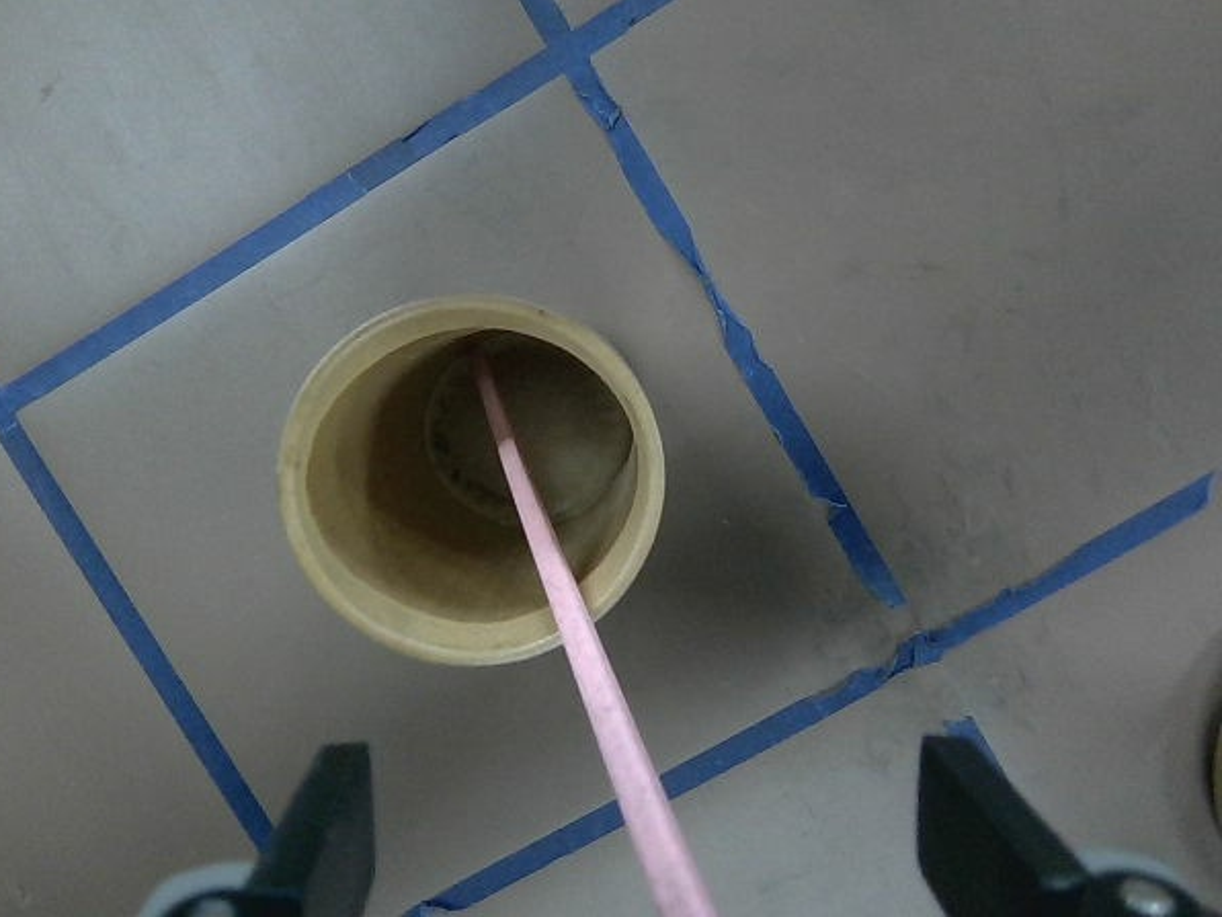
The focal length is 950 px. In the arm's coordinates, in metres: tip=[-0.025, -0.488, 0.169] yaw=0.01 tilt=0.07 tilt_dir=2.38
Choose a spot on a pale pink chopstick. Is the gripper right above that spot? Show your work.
Pale pink chopstick: pixel (669, 864)
Spot straight below the gripper: (642, 774)
Gap right in the picture ≈ 0.003 m
Gap up in the picture ≈ -0.007 m
Picture right, in the arm's axes = (cos(yaw), sin(yaw)) = (cos(0.01), sin(0.01)) = (1.000, 0.010)
Picture up, in the arm's axes = (-sin(yaw), cos(yaw)) = (-0.010, 1.000)
Move = gap right × picture right + gap up × picture up = 0.003 × (1.000, 0.010) + (-0.007) × (-0.010, 1.000) = (0.003, -0.007) m
Target = tip + move = (-0.025, -0.488) + (0.003, -0.007) = (-0.022, -0.495) m
Distance to move = √(0.003² + (-0.007)²) = 0.008 m
Lined up (within 0.02 m)? 0.008 < 0.02, so yes
